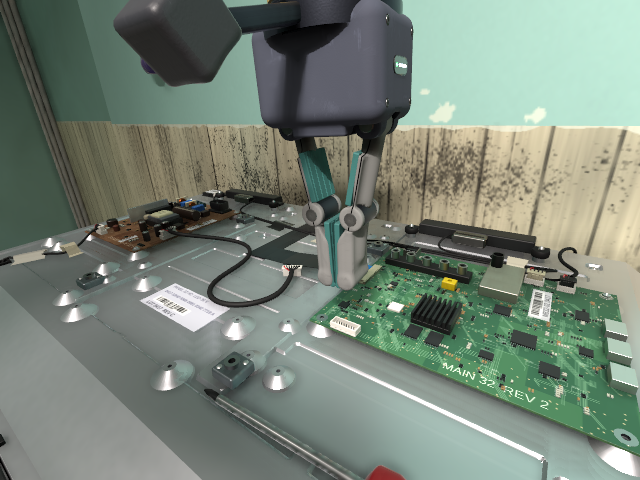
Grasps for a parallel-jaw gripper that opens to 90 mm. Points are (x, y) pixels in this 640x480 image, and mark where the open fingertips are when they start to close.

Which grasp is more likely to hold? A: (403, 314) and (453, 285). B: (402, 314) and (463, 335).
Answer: B

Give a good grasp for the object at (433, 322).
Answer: [[403, 305], [473, 327]]

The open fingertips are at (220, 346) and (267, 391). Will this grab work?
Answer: Yes

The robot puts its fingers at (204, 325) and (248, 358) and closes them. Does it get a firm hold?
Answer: No

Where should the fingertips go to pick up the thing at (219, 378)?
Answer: [[221, 353], [264, 382]]

